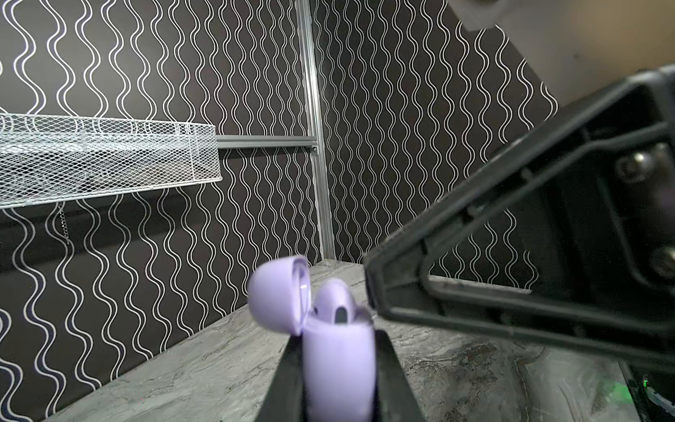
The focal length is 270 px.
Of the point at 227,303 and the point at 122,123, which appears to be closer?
the point at 122,123

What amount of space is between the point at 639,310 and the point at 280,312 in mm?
88

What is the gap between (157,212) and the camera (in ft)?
1.934

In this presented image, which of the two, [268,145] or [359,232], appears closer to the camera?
[268,145]

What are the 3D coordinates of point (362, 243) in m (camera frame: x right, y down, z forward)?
(0.088, 0.099, 0.944)

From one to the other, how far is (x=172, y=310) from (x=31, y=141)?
1.228 ft

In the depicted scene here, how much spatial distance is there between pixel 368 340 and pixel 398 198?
0.774 m

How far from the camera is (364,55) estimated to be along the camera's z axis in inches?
31.43

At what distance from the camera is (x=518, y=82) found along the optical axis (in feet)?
1.902

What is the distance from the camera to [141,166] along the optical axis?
0.438 metres

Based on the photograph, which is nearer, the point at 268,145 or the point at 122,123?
the point at 122,123

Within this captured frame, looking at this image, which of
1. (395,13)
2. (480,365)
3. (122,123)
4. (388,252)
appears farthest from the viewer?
(395,13)

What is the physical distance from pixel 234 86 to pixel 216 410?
26.40 inches

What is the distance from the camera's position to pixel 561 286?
8.2 centimetres

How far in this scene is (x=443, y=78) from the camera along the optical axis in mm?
674

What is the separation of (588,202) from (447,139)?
0.690 m

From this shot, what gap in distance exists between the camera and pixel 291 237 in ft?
2.946

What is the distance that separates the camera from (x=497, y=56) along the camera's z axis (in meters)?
0.593

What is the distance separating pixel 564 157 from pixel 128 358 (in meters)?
0.728

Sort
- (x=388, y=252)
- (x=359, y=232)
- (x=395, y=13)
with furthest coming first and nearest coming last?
(x=359, y=232), (x=395, y=13), (x=388, y=252)

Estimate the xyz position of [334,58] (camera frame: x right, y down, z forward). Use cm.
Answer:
(-0.8, -47.5, 87.0)

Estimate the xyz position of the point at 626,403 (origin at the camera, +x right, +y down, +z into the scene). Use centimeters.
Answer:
(35.9, 22.2, 34.6)

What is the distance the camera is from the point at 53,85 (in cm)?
46.0
